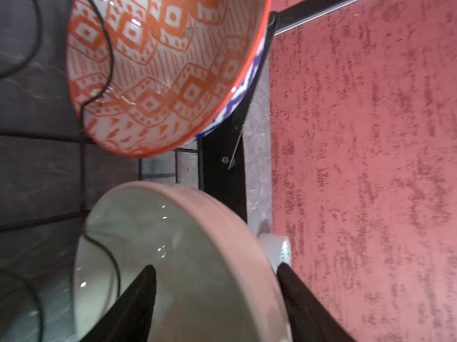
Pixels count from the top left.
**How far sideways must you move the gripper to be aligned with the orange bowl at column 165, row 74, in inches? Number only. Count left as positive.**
1.3

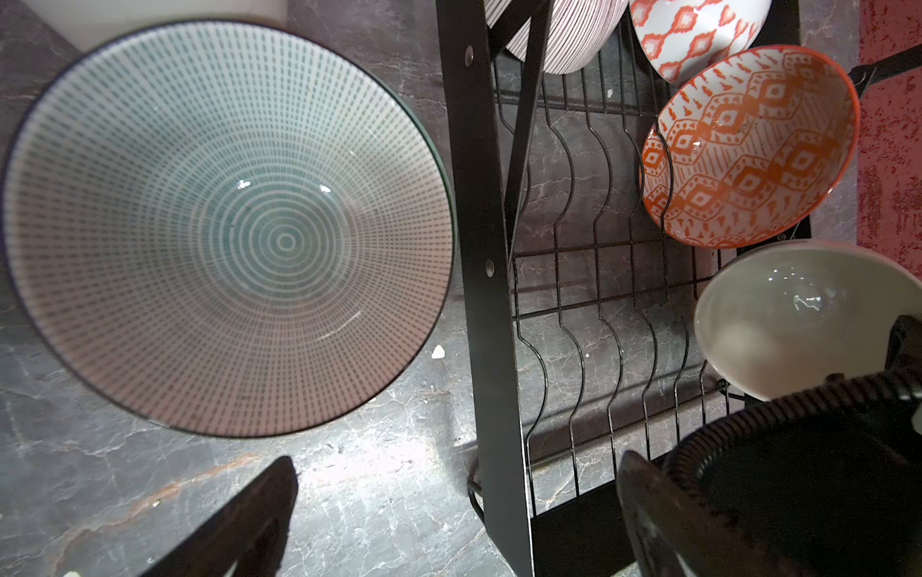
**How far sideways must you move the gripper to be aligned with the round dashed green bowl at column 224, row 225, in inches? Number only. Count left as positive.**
3.6

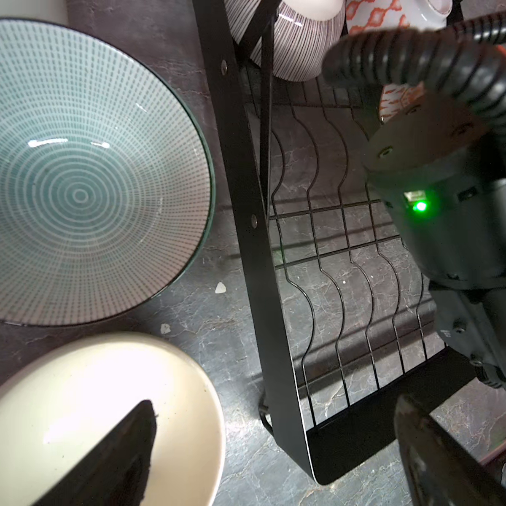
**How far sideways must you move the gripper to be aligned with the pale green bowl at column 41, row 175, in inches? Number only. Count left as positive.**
4.5

